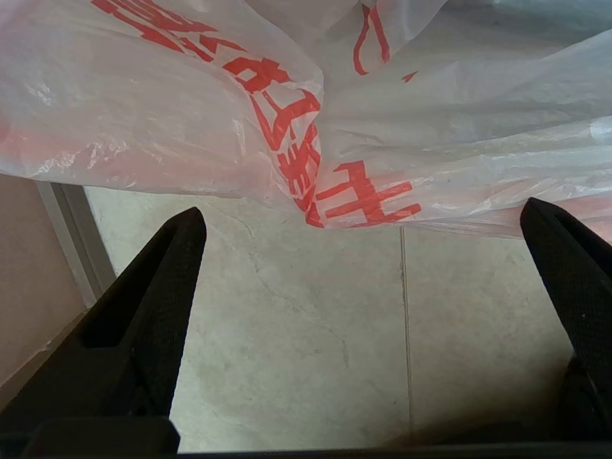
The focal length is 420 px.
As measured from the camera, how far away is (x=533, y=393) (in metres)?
0.41

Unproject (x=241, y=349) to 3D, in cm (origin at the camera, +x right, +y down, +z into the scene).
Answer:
(-6.4, 12.1, 42.5)

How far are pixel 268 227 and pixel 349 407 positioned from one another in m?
0.21

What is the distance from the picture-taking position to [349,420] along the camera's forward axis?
17.38 inches

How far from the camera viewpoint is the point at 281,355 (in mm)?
422

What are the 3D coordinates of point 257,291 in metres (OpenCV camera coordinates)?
(-0.046, 0.059, 0.400)

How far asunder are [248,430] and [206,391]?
0.07m

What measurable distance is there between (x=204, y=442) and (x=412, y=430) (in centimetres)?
23.2

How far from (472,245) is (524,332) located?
0.359 ft

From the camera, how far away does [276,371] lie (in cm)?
42.9

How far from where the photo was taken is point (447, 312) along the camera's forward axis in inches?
15.20

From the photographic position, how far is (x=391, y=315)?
0.39 metres

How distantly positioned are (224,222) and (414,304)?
0.630 ft

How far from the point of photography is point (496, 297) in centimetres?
37.6

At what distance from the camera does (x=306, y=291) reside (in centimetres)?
39.4

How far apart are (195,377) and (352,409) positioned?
169 millimetres

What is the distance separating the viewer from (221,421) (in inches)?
18.17

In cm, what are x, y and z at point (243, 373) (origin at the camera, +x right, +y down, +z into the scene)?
(-6.4, 15.0, 43.5)
